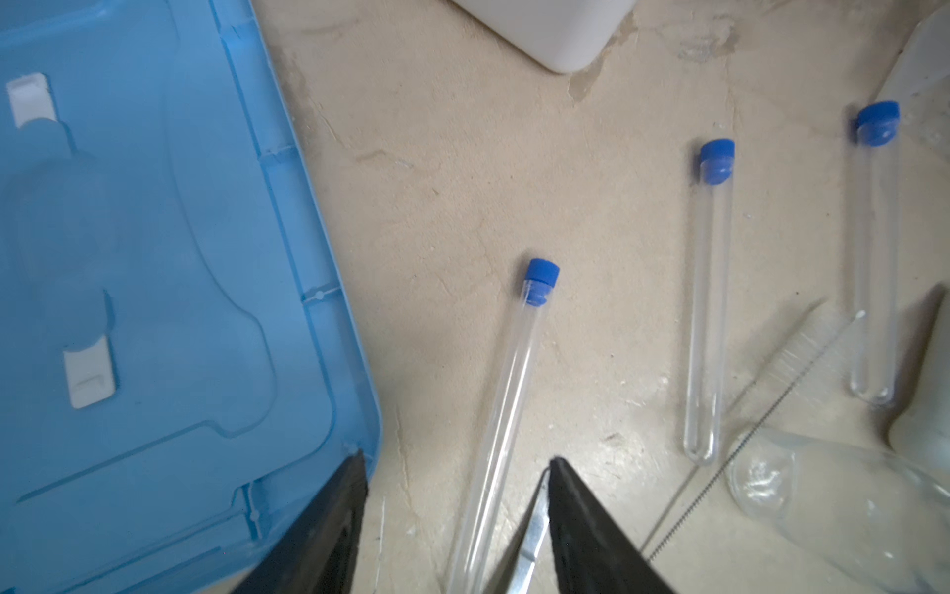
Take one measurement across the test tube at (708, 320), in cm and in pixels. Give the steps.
Real size ~ 16.2 cm
Edges: (701, 464), (717, 139)
Size in the image = sqrt((717 - 701)**2 + (464 - 139)**2) = 325 px
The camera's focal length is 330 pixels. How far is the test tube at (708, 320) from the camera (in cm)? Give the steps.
Depth = focal length * real size / size in the image = 330 * 16.2 / 325 = 16.4 cm
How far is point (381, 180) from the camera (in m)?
0.183
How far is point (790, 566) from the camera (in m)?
0.163
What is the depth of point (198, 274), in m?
0.165
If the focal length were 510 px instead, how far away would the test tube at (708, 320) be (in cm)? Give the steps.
Depth = focal length * real size / size in the image = 510 * 16.2 / 325 = 25.4 cm
